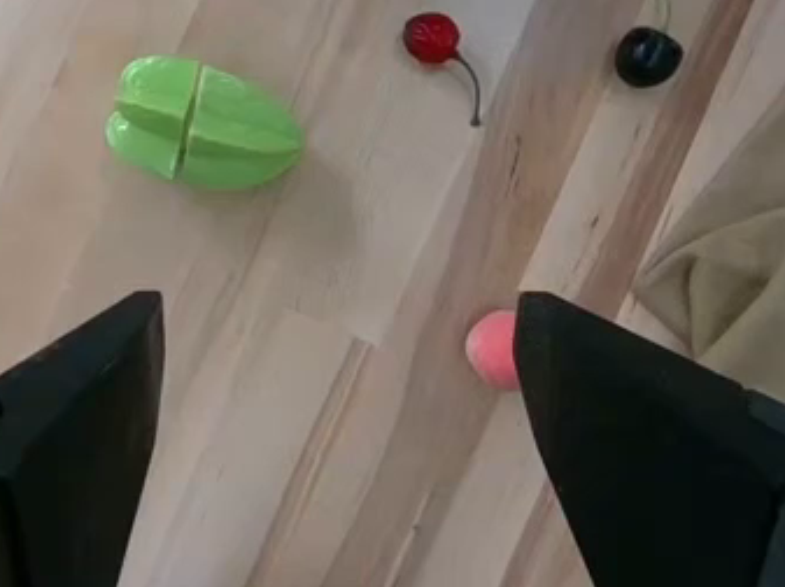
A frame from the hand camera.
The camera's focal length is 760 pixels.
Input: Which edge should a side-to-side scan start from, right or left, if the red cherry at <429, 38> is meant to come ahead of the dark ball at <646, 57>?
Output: left
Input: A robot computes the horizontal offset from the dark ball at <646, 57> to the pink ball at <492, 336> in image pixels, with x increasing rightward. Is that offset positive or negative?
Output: negative
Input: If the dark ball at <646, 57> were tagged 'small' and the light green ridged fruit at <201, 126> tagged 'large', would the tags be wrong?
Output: no
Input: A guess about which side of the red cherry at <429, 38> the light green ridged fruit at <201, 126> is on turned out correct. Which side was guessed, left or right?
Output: left
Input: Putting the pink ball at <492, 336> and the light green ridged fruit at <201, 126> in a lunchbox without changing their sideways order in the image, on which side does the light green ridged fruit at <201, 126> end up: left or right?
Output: left
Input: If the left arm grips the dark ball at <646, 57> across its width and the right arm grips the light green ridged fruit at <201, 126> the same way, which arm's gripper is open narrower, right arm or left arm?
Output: left arm
